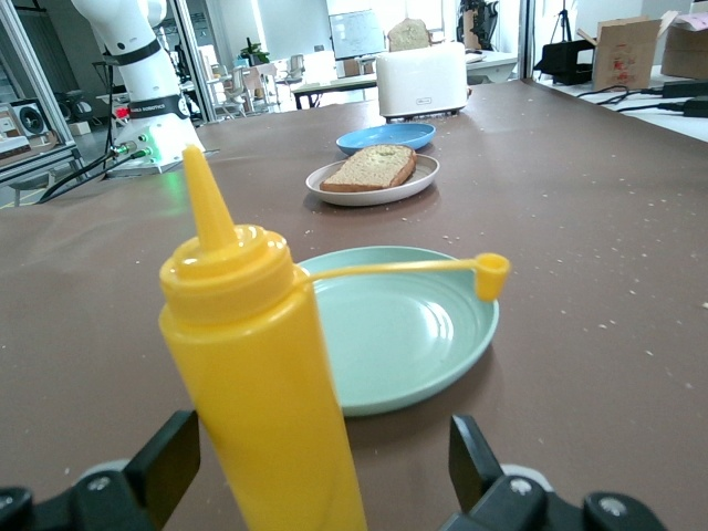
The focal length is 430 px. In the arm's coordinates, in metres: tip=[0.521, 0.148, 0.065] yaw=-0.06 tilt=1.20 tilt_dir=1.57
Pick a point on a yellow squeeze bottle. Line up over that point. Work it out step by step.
Yellow squeeze bottle: at (239, 320)
Going straight down, the gripper lands at: (328, 423)
Gap right in the image ≈ -0.010 m
Gap up in the image ≈ -0.024 m (measured parallel to the ground, though from here the point appears above the landing spot)
Image right, in the arm's axes = (cos(yaw), sin(yaw)) = (cos(-0.06), sin(-0.06)) = (0.998, -0.060)
Image up, in the arm's axes = (-sin(yaw), cos(yaw)) = (0.060, 0.998)
Move = gap right * image right + gap up * image up = -0.010 * (0.998, -0.060) + (-0.024) * (0.060, 0.998) = (-0.011, -0.023) m
New position = tip + move = (0.521, 0.148) + (-0.011, -0.023) = (0.510, 0.125) m
Distance to move = sqrt((-0.011)^2 + (-0.023)^2) = 0.025 m
Lined up before the move (within 0.02 m)? 0.025 >= 0.02, so no
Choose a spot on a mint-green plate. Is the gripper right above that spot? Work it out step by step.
Mint-green plate: at (404, 332)
Going straight down, the gripper lands at: (328, 423)
Gap right in the image ≈ 0.039 m
Gap up in the image ≈ 0.141 m
Image right, in the arm's axes = (cos(yaw), sin(yaw)) = (cos(-0.06), sin(-0.06)) = (0.998, -0.060)
Image up, in the arm's axes = (-sin(yaw), cos(yaw)) = (0.060, 0.998)
Move = gap right * image right + gap up * image up = 0.039 * (0.998, -0.060) + 0.141 * (0.060, 0.998) = (0.047, 0.138) m
New position = tip + move = (0.521, 0.148) + (0.047, 0.138) = (0.568, 0.286) m
Distance to move = sqrt(0.047^2 + 0.138^2) = 0.146 m
Lined up (within 0.02 m)? 0.146 >= 0.02, so no
